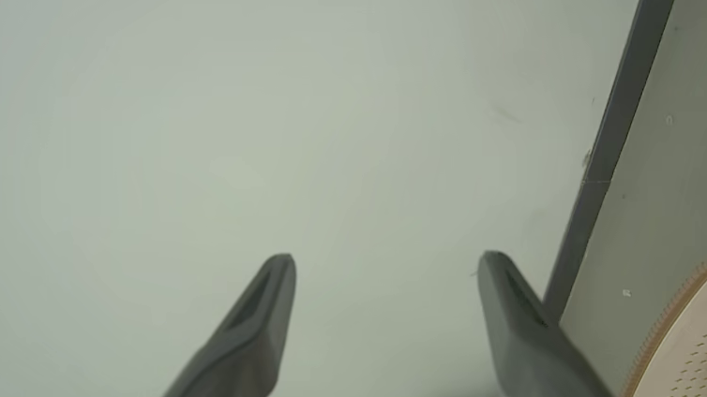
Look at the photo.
**Which has the lower depth value, the basket near (667,329) or the point at (565,314)?**
the basket near (667,329)

**What's the camera depth reading for the point at (596,14)?**
56.7 cm

**What is the distance between the camera and the point at (185,104)?**
53.3 cm

**Who's closer to the camera, the point at (316,256) or the point at (252,168)?**
the point at (252,168)

**Can you tell how far the point at (167,274) is from the camera?**
65.7 cm

